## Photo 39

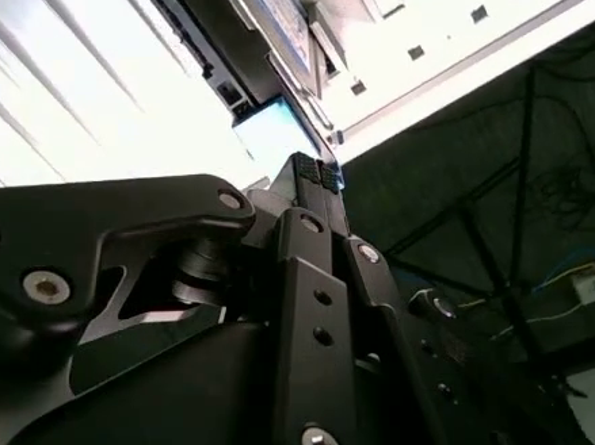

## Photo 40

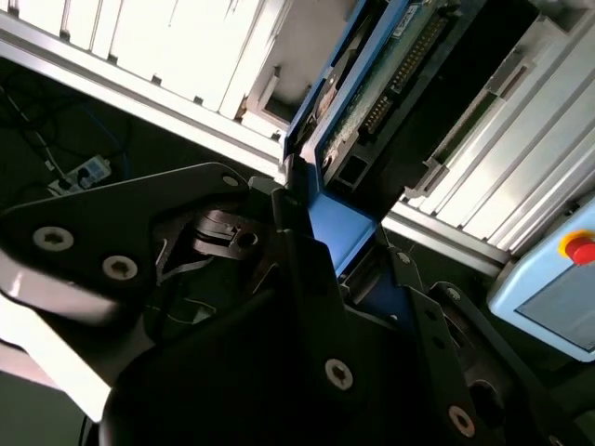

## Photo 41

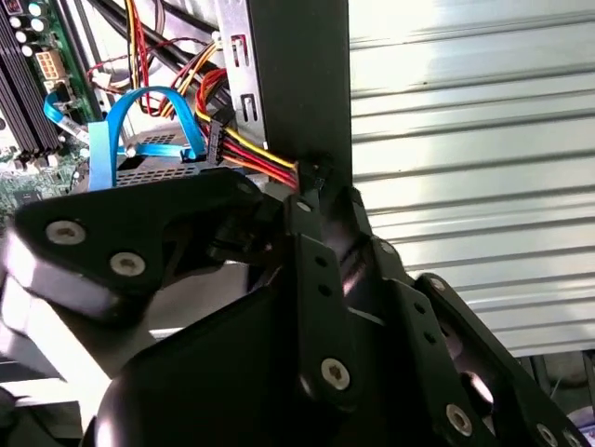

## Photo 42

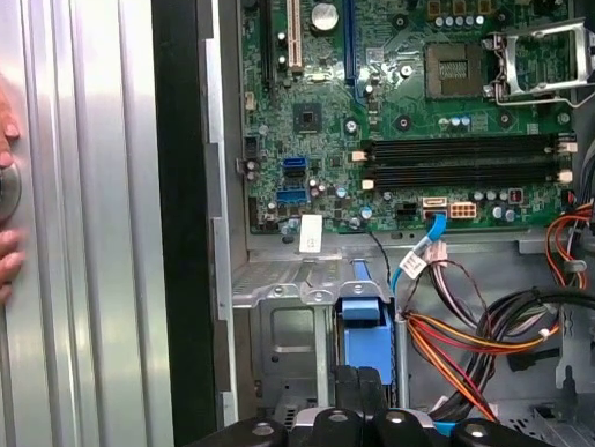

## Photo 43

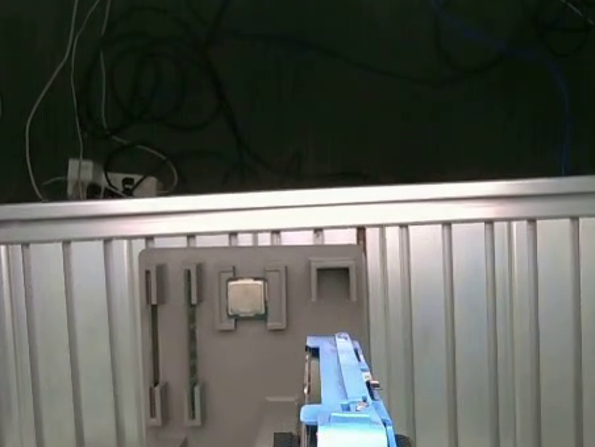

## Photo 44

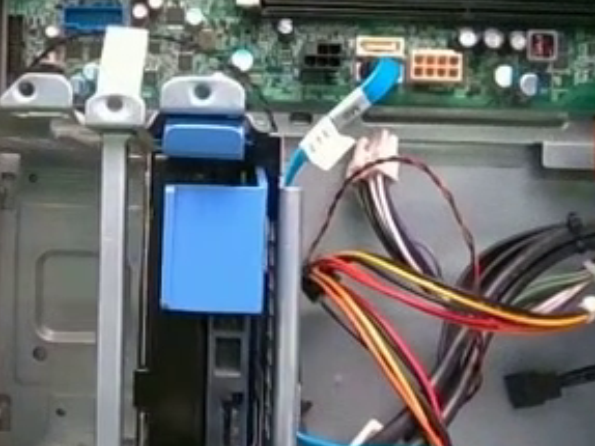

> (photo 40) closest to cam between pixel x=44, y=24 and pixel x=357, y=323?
pixel x=357, y=323
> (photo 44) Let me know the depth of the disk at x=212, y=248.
about 17 centimeters
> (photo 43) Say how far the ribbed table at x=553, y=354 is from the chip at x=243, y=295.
about 30 centimeters
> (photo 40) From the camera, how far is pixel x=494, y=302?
about 45 centimeters
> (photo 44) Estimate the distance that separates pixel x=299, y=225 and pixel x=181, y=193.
about 3 centimeters
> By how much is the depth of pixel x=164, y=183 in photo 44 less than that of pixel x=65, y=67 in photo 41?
11 centimeters
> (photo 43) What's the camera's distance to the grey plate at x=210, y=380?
about 48 centimeters
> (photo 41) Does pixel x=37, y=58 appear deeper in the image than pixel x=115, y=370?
yep
